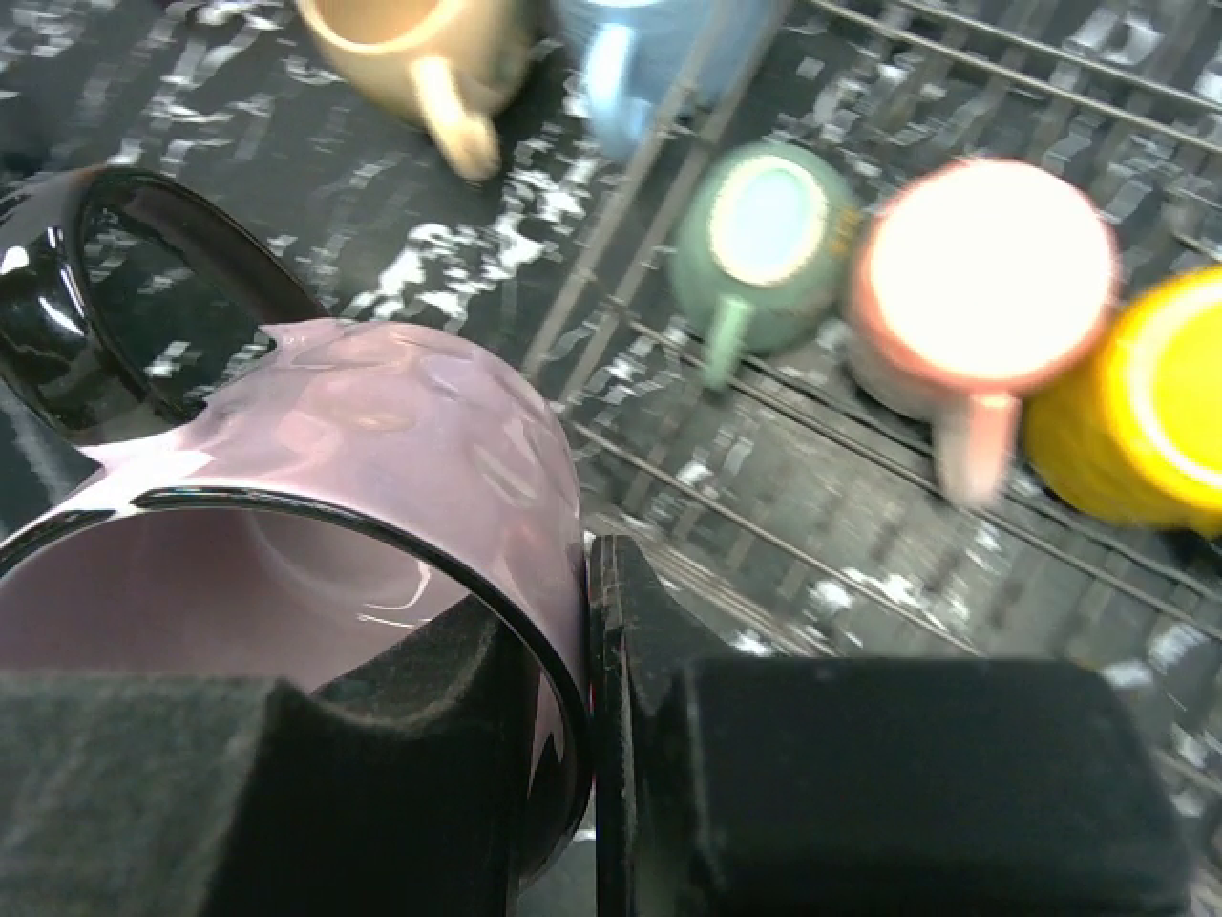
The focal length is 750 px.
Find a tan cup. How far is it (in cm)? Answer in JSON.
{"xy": [443, 65], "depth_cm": 33.6}
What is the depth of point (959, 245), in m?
0.255
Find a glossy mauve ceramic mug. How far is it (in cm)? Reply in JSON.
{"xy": [367, 415], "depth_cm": 11.2}
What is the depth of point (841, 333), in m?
0.361
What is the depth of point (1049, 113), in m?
0.344
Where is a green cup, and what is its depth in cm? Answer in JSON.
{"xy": [766, 237], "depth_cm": 29.7}
